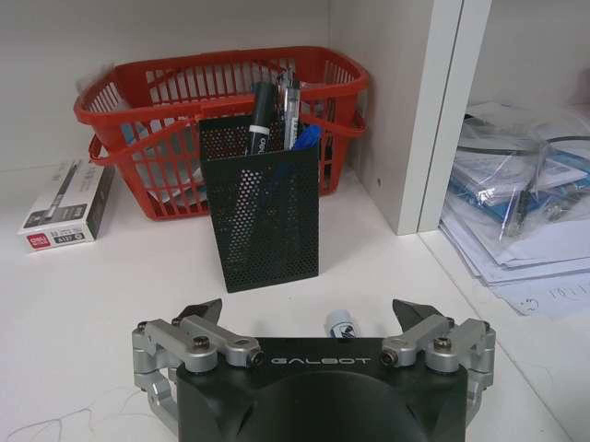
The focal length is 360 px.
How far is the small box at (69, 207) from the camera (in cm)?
37.1
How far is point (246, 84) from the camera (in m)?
0.44
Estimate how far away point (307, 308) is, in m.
0.26
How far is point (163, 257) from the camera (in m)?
0.31
